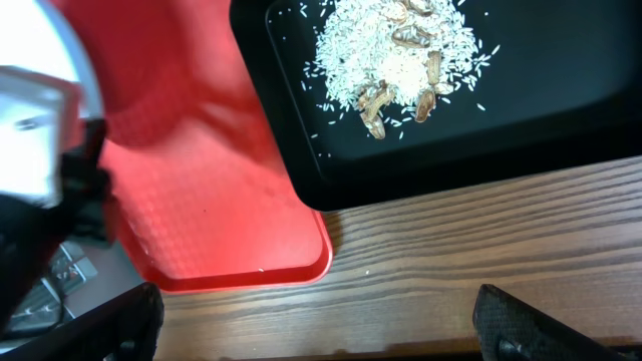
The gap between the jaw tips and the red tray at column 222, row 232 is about 312mm.
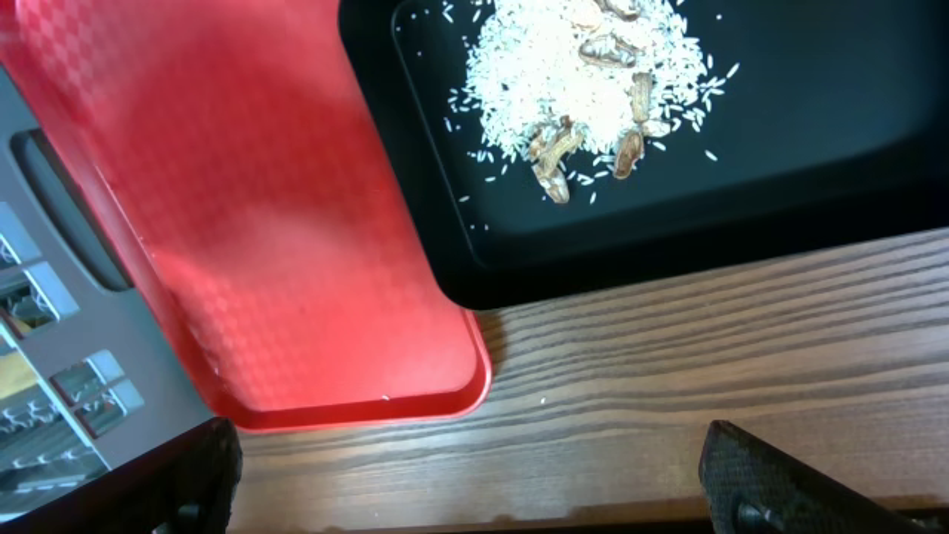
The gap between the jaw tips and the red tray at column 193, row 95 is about 344mm.
